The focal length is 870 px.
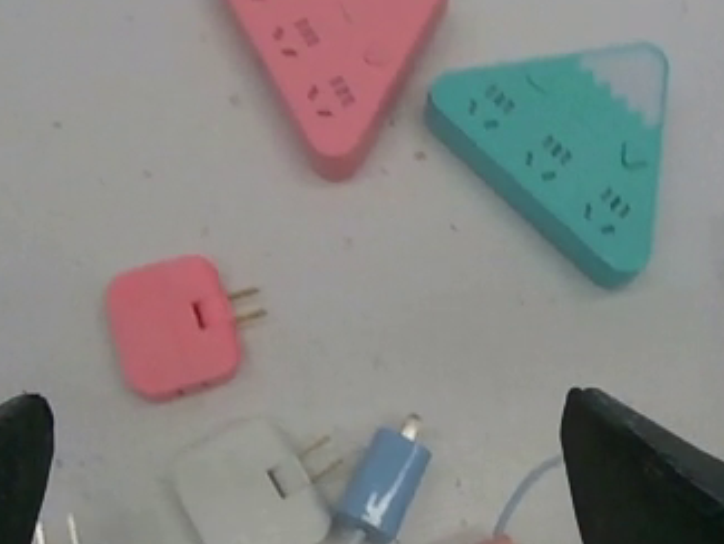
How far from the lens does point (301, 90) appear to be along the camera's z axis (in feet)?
1.509

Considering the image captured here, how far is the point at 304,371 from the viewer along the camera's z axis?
43.1cm

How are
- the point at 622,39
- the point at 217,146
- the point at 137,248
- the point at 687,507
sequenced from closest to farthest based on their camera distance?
the point at 687,507, the point at 137,248, the point at 217,146, the point at 622,39

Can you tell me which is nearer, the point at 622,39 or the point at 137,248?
the point at 137,248

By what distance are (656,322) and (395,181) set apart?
0.161 meters

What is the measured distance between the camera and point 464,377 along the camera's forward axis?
0.442 meters

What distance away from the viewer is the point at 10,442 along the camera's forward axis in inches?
5.07

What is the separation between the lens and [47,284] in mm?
430

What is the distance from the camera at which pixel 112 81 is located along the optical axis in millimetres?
480

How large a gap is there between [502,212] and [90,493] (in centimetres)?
25.7

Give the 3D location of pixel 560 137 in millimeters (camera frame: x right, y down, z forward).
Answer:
(106, -72, 465)

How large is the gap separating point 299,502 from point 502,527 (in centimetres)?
10.0

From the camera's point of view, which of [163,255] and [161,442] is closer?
[161,442]

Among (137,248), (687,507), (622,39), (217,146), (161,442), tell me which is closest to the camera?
(687,507)

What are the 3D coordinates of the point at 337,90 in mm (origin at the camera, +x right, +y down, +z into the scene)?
(-13, -96, 460)

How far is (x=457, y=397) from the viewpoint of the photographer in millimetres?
438

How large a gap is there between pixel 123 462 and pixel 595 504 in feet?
1.030

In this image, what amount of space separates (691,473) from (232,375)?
337 mm

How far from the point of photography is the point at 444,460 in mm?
424

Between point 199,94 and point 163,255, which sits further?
point 199,94

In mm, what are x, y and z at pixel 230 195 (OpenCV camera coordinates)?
(-70, -41, 463)

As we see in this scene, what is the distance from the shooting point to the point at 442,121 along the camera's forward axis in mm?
475

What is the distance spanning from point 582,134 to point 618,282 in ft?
0.265
